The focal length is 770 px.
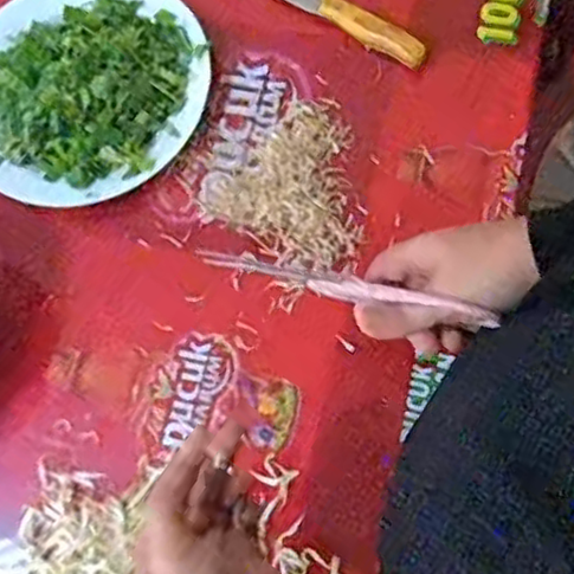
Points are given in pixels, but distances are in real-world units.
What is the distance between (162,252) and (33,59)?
19.9 centimetres

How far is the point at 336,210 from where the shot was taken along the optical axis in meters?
0.62

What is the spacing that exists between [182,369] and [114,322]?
7.1 cm

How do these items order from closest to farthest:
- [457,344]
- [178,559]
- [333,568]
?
[178,559], [457,344], [333,568]

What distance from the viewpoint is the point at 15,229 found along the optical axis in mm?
678

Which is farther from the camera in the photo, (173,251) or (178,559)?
(173,251)

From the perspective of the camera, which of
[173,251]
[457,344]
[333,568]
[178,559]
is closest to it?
[178,559]

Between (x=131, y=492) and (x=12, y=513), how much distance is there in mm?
89

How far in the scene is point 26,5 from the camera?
69.2 cm

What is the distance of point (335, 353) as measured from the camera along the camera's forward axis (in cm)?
60.4

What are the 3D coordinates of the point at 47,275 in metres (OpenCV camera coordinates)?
(-0.195, -0.013, 0.665)

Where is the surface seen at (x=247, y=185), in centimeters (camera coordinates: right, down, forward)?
(-3.1, -8.5, 63.9)

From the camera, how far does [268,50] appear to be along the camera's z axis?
0.67m

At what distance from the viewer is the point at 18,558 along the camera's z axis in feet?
1.99

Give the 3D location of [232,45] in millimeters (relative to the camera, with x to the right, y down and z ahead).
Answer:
(-49, -218, 682)

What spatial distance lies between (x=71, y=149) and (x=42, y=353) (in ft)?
0.54

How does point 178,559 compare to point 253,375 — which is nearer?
point 178,559

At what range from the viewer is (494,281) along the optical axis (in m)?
0.41

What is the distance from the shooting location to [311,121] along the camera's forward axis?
0.64 metres

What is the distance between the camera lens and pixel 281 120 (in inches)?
25.65

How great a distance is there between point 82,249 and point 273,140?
0.600 feet

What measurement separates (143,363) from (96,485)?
9.1cm
